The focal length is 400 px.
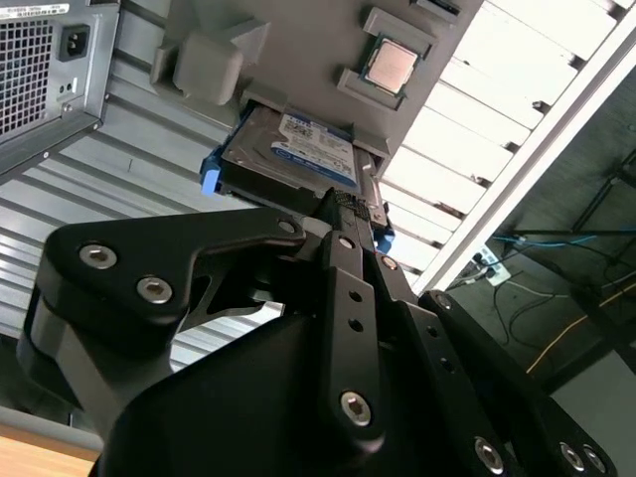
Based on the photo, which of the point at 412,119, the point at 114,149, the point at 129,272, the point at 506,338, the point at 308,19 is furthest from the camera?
the point at 506,338

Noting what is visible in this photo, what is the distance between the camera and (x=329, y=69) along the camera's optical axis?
1.058ft

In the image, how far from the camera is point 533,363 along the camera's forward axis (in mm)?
1675

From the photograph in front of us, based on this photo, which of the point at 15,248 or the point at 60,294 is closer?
the point at 60,294

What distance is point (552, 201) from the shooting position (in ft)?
4.218

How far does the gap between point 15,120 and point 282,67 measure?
0.196 m

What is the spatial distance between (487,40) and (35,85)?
0.339 meters

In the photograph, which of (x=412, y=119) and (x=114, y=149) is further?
(x=114, y=149)

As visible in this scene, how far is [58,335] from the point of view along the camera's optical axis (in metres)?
0.073

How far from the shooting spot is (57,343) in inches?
2.91

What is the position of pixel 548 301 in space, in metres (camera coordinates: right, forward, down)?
(0.885, 1.492, 0.248)

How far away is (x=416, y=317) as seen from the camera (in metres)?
0.097

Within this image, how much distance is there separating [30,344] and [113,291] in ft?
0.100

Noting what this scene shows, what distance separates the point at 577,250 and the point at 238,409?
5.155 ft

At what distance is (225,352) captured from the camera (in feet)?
0.234

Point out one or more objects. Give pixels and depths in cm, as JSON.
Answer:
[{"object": "chip", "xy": [390, 64], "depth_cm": 30.7}, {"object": "disk", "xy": [299, 150], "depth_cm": 26.2}, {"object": "tray", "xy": [299, 40], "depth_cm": 31.3}]

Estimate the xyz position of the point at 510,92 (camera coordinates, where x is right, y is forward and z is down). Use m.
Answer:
(0.166, 0.335, -0.123)

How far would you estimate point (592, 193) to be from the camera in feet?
4.134
